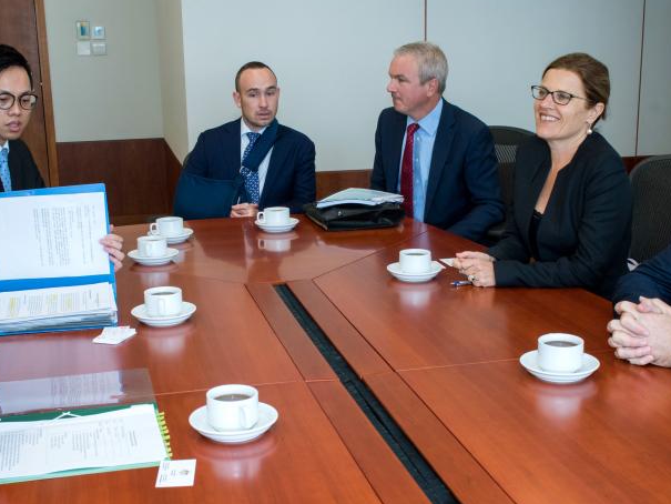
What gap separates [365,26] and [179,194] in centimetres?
169

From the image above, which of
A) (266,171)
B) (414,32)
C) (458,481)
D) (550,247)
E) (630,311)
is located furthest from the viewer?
(414,32)

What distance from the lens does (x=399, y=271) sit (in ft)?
8.70

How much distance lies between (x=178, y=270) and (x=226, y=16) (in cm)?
229

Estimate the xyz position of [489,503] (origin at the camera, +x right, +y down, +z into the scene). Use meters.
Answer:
(0.23, 0.38, 1.39)

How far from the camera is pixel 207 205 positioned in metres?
3.87

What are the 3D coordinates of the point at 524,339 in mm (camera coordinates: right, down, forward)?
(439, 203, 2148)

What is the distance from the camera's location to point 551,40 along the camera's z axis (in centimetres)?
531

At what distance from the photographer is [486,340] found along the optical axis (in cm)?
214

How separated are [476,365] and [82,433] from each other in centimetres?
83

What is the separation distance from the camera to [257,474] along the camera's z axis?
148 centimetres

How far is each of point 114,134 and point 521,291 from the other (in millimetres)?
5236

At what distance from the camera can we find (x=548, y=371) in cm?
185

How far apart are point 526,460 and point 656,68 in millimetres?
4534

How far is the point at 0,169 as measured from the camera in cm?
340

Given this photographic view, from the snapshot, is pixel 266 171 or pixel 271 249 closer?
pixel 271 249

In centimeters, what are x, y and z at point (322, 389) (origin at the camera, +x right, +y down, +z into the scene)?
(-3, 28, 187)

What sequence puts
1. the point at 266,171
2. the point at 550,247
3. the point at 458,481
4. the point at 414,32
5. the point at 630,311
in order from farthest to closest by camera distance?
1. the point at 414,32
2. the point at 266,171
3. the point at 550,247
4. the point at 630,311
5. the point at 458,481

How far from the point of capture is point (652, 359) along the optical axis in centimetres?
193

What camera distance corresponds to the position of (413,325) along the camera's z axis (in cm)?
225

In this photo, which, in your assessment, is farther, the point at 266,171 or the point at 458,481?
the point at 266,171

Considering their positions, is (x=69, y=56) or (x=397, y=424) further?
(x=69, y=56)

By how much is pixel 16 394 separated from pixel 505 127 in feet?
10.4
